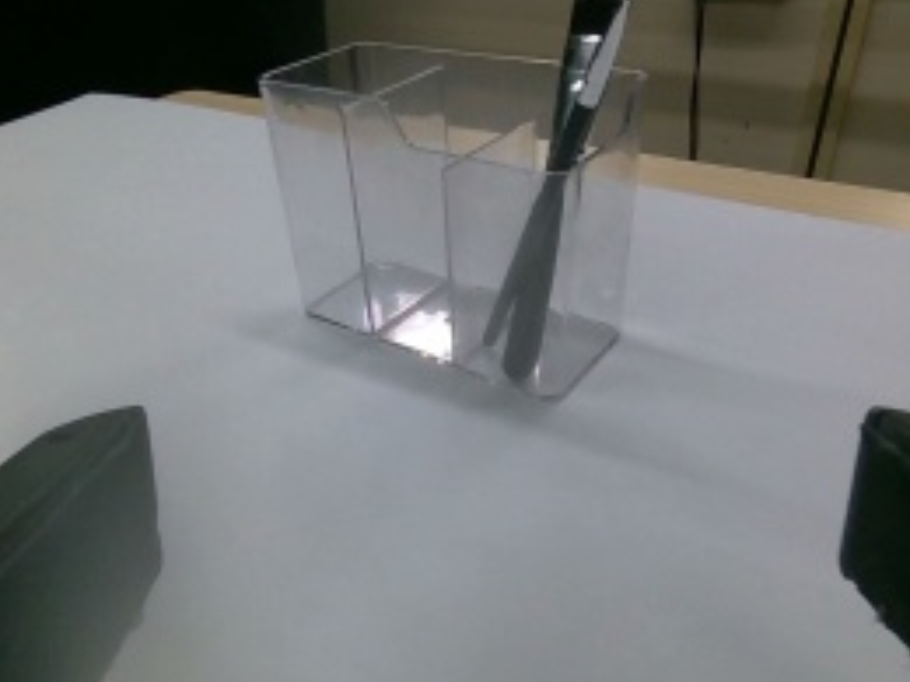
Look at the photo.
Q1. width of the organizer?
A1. 13.0 centimetres

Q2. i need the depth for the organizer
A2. 25.1 centimetres

